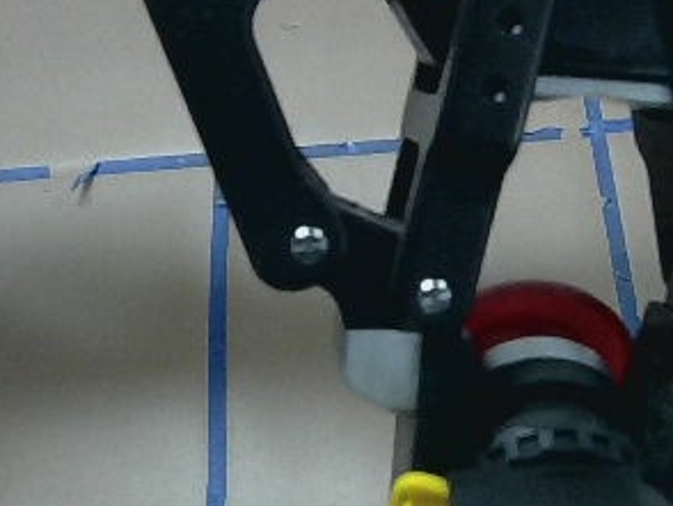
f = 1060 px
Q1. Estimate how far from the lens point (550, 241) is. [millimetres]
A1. Its depth is about 631 millimetres.

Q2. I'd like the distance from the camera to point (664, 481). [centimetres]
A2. The depth is 17.7 centimetres.

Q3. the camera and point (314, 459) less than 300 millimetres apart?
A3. Nope

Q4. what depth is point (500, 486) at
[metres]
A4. 0.167 metres, roughly.

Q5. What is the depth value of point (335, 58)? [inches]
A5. That's 28.0 inches.

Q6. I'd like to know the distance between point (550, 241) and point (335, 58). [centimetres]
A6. Somewhere around 19.5 centimetres.

